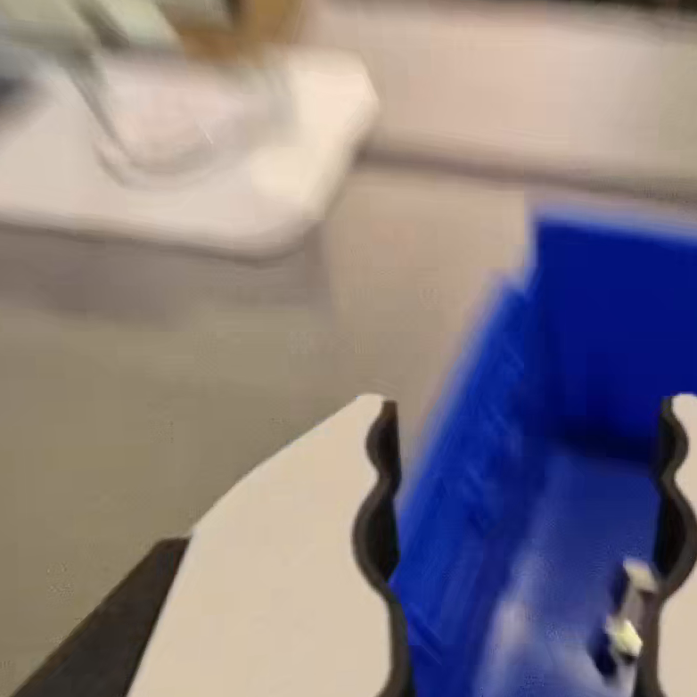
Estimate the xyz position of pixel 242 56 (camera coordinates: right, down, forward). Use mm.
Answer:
(-35, -111, 322)

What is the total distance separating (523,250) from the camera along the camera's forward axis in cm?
38.7

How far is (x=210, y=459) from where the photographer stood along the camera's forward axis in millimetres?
348

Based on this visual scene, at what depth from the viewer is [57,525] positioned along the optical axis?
1.134 ft

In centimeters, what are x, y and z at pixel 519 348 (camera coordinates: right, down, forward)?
(6.0, 0.1, 24.5)

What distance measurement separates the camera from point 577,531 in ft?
0.90

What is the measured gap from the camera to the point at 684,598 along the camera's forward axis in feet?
0.24

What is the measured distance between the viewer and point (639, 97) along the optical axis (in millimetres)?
448

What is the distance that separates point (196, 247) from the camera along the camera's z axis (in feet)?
1.47

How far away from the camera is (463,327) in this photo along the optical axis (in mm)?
362

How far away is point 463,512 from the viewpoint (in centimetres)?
21.5
